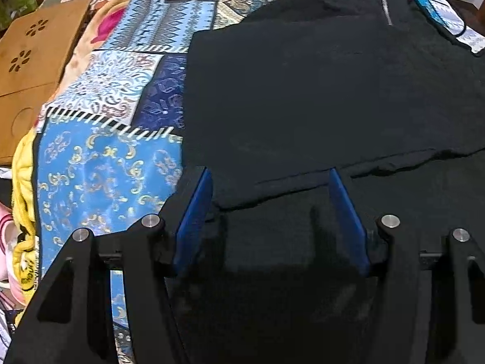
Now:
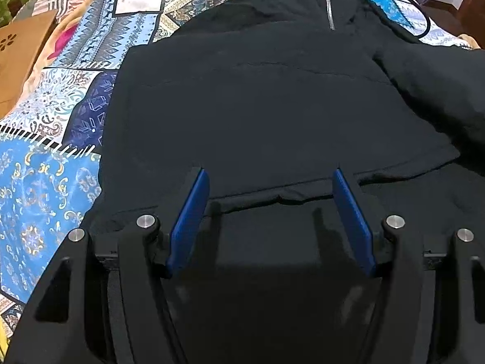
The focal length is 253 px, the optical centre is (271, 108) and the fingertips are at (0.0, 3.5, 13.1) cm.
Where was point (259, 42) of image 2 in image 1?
[334, 33]
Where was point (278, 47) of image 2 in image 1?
[351, 39]
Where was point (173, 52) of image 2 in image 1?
[252, 38]
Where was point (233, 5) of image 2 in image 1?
out of view
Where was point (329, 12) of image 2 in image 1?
[386, 9]
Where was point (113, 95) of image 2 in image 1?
[186, 77]
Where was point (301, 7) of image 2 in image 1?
[363, 3]
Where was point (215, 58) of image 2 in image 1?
[296, 46]
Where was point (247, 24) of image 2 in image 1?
[320, 16]
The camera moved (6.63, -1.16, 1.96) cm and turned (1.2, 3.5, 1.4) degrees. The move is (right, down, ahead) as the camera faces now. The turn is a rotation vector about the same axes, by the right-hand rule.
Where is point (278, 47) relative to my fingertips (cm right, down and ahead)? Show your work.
In image 1: (351, 39)
Lens distortion: too large to triangulate
Depth by eye ~ 26.3 cm
Right of the camera ~ 0.7 cm
Down from the camera ~ -6.5 cm
From the fingertips = (right, down, depth) - fingertips = (0.7, -6.5, 26.3) - (0.0, 3.5, 13.1) = (0.7, -10.0, 13.2) cm
Between the fingers? no
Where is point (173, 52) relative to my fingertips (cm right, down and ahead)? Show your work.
In image 1: (252, 38)
Lens distortion: too large to triangulate
Depth by eye ~ 27.6 cm
Right of the camera ~ -11.6 cm
Down from the camera ~ -6.6 cm
From the fingertips = (right, down, depth) - fingertips = (-11.6, -6.6, 27.6) - (0.0, 3.5, 13.1) = (-11.6, -10.1, 14.5) cm
Between the fingers? no
